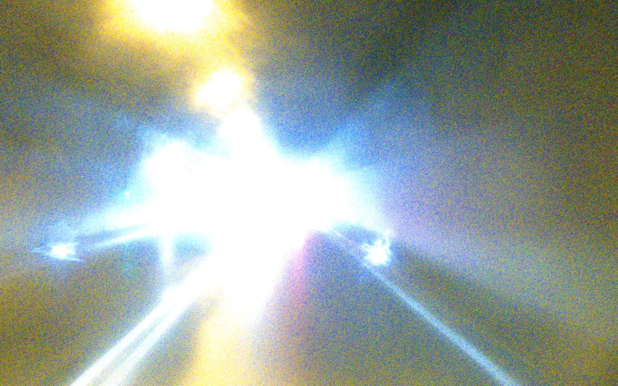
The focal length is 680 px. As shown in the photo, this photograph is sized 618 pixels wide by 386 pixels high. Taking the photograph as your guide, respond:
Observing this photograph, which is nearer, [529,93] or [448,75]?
[529,93]

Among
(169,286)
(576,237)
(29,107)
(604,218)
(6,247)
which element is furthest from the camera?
(29,107)

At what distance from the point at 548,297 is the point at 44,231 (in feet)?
48.0

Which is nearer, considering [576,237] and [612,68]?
[612,68]

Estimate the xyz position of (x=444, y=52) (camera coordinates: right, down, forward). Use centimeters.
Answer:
(270, -266, 1347)

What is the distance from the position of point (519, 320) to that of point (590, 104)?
8.34 ft

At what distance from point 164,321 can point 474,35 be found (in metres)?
6.85

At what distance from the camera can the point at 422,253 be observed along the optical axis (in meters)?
16.5

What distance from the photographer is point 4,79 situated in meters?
15.4

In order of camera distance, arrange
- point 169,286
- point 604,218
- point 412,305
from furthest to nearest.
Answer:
point 169,286, point 412,305, point 604,218

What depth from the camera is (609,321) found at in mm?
7151

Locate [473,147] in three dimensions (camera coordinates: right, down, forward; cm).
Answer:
(310, -82, 1272)

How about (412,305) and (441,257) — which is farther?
(441,257)

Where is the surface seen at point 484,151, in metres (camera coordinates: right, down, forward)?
(3.18, -0.72, 12.32)

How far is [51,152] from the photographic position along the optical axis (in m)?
19.5

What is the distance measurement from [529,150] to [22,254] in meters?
12.3

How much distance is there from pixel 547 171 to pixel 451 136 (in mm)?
5005

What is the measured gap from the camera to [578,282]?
8037mm

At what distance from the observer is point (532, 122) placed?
983cm

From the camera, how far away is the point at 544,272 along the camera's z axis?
30.2ft

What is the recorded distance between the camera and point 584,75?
318 inches

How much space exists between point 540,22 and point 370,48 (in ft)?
25.8

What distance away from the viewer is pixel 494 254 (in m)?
11.3
